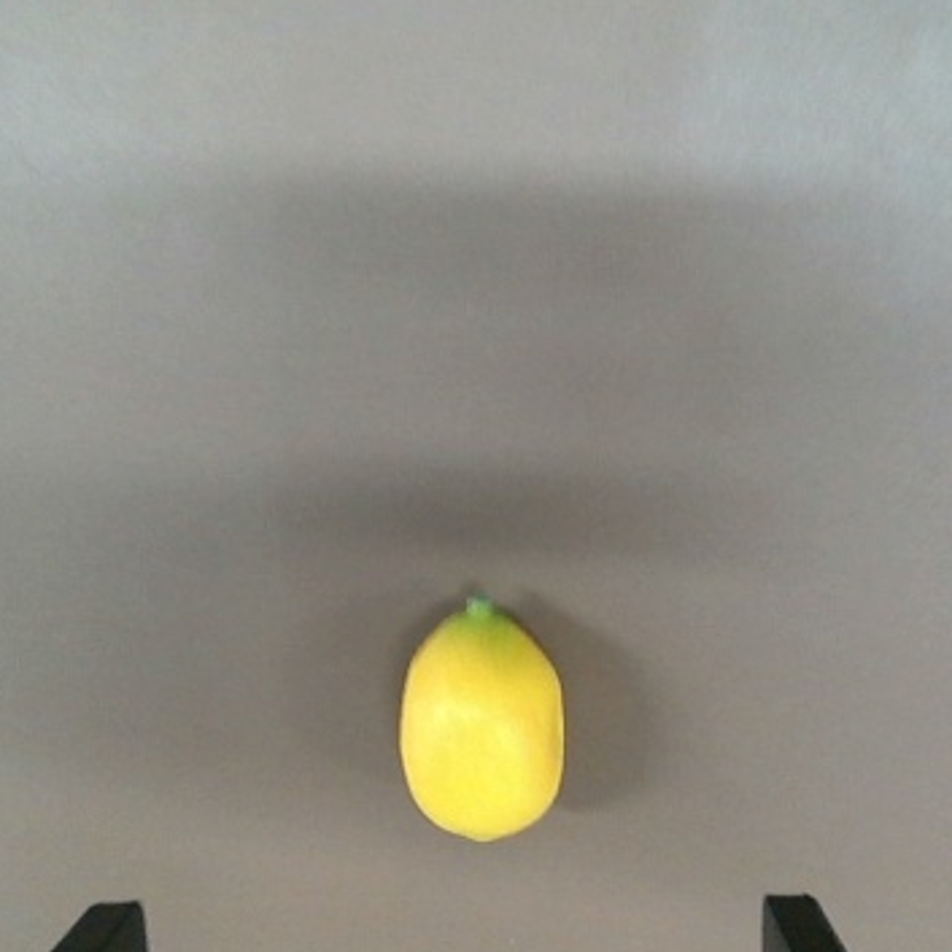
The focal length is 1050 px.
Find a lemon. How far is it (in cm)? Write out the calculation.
Pixel: (481, 702)
Endpoints: (481, 597), (481, 840)
Size in pixels = 840 - 597 = 243 px
Actual size ≈ 9.3 cm
Depth = focal length × actual size / size in pixels = 1050 × 9.3 / 243 = 40.2 cm
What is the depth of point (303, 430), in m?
0.418
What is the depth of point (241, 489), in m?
0.433
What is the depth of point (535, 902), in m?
0.466
